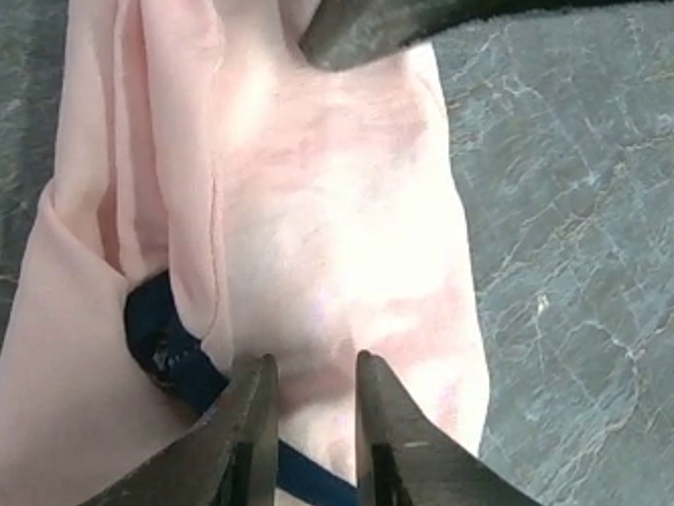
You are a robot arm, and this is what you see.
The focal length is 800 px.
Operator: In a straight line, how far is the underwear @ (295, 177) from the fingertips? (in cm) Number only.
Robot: 3.8
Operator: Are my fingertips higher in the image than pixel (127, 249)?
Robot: no
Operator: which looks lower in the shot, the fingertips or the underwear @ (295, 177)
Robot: the fingertips
